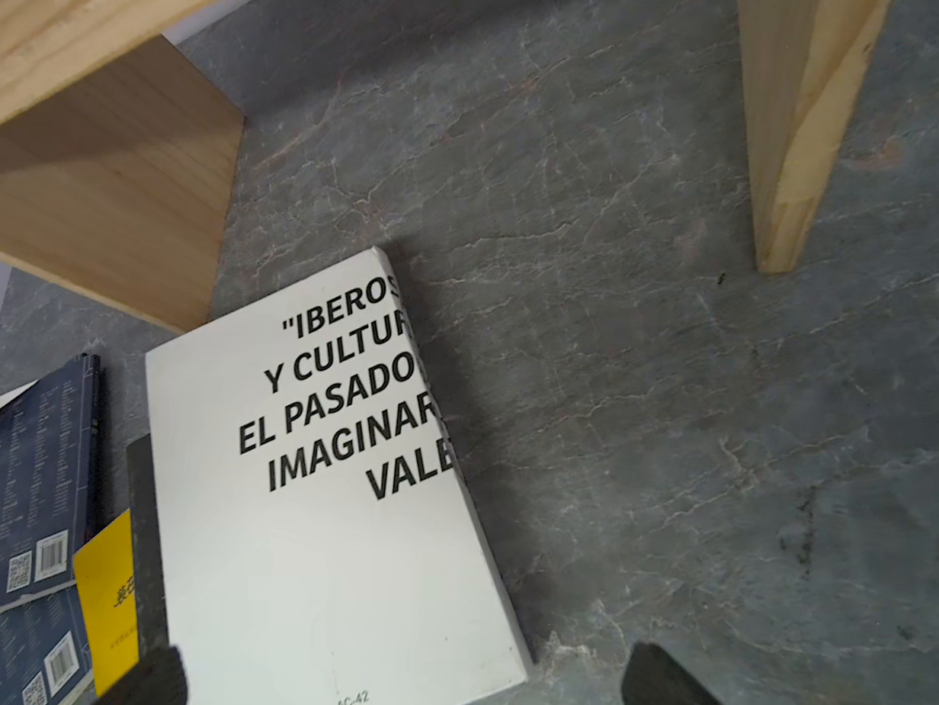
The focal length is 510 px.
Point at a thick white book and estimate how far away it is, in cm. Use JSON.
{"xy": [341, 626], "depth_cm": 22.7}
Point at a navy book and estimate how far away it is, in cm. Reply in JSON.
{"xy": [31, 524], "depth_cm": 42.3}
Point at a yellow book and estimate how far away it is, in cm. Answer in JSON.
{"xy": [113, 562], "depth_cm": 35.9}
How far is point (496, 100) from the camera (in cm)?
33.2
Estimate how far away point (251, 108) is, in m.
0.462
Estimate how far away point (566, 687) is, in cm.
23.3
